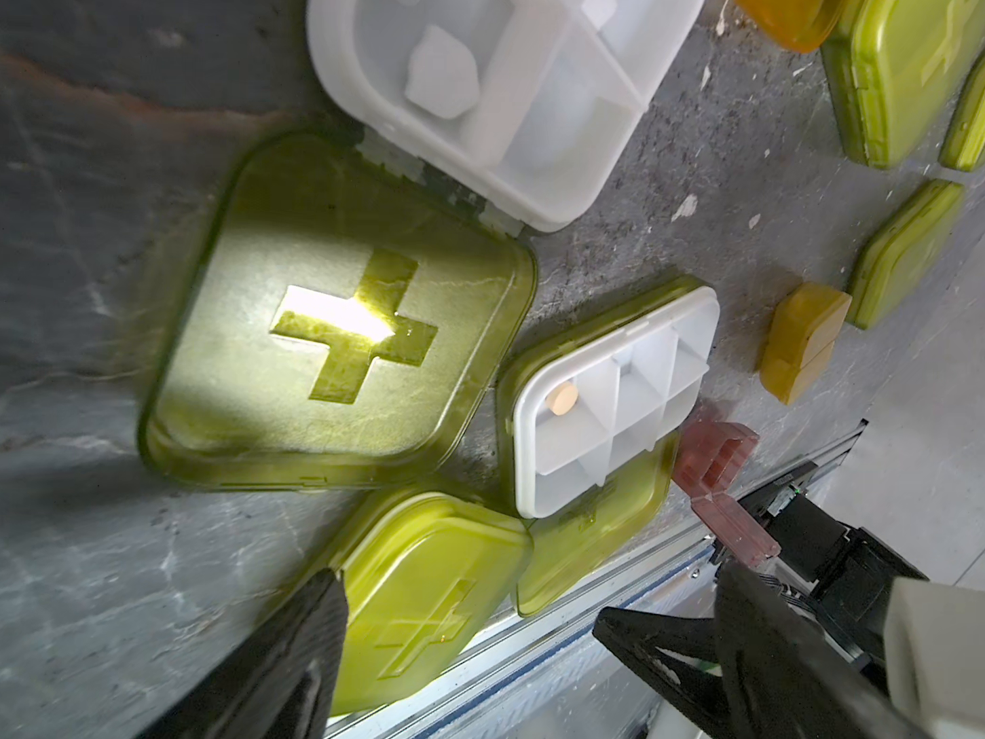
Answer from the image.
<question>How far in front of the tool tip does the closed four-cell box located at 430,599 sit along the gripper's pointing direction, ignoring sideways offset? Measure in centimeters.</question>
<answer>2.6cm</answer>
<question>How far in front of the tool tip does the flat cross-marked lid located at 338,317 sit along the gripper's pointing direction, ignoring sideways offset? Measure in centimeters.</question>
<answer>2.8cm</answer>
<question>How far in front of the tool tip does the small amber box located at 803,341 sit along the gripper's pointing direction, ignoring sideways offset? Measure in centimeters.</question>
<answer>15.0cm</answer>
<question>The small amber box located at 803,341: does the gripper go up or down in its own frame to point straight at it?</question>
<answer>down</answer>
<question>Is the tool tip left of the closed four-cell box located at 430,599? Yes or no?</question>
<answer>no</answer>
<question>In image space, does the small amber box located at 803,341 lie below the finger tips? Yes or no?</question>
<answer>no</answer>
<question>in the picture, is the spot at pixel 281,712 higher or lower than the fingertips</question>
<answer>lower</answer>
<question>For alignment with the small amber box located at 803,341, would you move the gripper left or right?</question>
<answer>right</answer>
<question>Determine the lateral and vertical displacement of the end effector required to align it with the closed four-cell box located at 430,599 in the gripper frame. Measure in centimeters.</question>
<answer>3.0cm left, then 3.8cm down</answer>
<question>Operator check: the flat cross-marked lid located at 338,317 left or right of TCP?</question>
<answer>left</answer>
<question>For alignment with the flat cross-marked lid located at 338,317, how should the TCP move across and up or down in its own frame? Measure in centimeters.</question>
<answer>4.1cm left, then 4.8cm up</answer>
